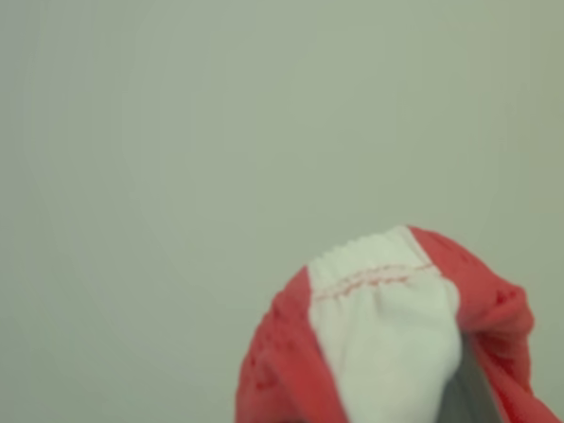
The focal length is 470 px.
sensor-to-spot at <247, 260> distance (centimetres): 46.9
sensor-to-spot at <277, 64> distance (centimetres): 48.5
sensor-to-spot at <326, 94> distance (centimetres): 49.6
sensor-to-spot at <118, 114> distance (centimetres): 44.9
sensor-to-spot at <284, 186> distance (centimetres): 48.1
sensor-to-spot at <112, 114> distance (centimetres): 44.8
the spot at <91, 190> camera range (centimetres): 44.1
